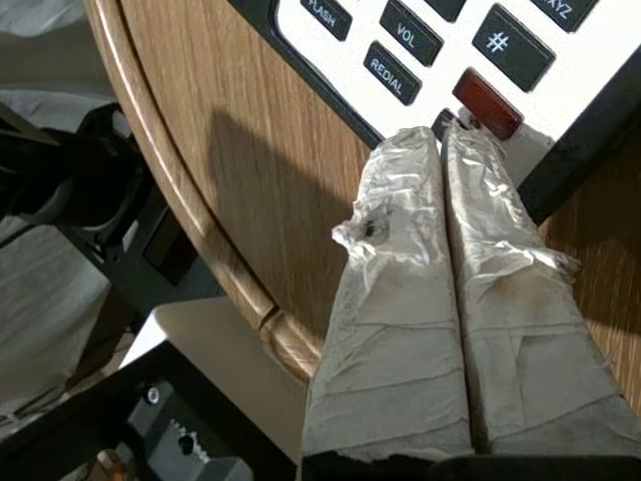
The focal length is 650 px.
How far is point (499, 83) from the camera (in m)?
0.121
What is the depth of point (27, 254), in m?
0.889
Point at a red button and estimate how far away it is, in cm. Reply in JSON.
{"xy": [497, 115], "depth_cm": 12.4}
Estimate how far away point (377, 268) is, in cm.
9.2
